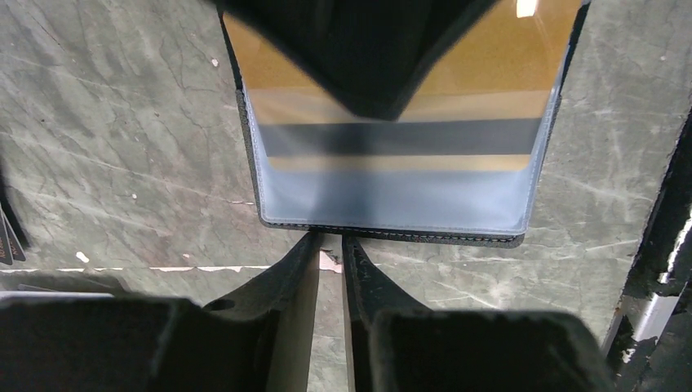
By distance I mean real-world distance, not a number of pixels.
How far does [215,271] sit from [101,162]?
69mm

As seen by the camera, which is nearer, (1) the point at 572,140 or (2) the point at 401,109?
(2) the point at 401,109

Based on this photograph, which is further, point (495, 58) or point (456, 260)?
point (456, 260)

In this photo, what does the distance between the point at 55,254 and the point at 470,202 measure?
0.208m

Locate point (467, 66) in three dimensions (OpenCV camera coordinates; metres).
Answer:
(0.033, -0.036, 0.095)

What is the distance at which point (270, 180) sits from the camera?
127mm

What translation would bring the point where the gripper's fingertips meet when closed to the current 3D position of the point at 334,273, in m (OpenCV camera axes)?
(0.001, 0.018, 0.014)

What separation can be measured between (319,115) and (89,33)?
85mm

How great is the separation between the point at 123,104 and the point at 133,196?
0.043 metres

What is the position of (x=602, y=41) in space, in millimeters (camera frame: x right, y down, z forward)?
(74, -45, 100)

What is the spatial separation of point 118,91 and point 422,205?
0.119m

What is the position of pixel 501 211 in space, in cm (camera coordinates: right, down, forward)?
(5.6, 0.5, 12.5)

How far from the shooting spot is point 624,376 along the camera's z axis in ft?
0.571

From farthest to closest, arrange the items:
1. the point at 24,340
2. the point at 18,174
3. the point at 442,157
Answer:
the point at 18,174, the point at 442,157, the point at 24,340

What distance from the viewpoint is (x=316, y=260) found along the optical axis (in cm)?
13.5

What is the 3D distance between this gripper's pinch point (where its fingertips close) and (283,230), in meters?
0.021

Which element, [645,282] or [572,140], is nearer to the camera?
[572,140]

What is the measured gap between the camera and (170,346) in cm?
3.2

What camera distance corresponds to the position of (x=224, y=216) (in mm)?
154

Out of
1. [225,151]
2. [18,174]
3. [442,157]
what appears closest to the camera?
[442,157]

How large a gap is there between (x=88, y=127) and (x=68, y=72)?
0.070 feet

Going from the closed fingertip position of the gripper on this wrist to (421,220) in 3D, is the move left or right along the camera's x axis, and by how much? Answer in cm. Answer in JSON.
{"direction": "right", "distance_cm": 3.4}

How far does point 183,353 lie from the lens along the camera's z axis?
34 millimetres

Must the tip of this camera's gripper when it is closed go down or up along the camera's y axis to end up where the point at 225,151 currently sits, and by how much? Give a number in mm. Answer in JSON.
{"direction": "up", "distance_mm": 35}

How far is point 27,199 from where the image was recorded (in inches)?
6.50

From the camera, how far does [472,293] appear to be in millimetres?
159

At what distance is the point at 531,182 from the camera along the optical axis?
12.0cm
